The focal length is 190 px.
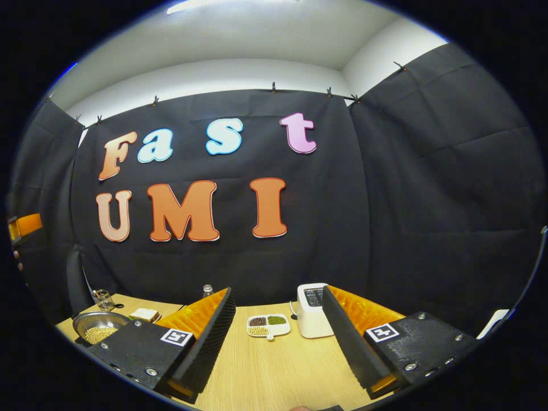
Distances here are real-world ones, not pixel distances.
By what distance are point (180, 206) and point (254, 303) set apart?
2.183ft

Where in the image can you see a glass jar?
(104, 298)

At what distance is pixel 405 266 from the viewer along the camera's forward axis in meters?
0.652

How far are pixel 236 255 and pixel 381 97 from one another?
1.286 metres

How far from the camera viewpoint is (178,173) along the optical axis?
81.0 centimetres

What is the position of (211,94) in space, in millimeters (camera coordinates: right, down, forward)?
(-393, -799, 908)

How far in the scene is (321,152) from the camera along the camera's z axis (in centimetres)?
95.9

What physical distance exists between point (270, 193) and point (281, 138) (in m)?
0.348

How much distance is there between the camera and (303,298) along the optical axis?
0.506 meters

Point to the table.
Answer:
(274, 371)

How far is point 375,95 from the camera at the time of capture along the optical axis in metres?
0.795

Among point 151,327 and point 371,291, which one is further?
point 371,291

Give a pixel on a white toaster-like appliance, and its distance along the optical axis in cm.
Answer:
(311, 311), 44.0 cm

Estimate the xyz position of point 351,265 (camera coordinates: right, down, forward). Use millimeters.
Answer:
(425, 372, 895)

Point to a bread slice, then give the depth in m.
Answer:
[144,314], 0.470 m

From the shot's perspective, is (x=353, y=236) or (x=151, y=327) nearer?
(x=151, y=327)

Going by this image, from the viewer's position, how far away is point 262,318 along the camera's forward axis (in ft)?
1.947

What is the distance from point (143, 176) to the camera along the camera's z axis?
775 mm

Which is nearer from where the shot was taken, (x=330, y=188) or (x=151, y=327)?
(x=151, y=327)

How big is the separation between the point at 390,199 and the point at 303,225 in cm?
48.1

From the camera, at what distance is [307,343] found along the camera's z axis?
0.414 m
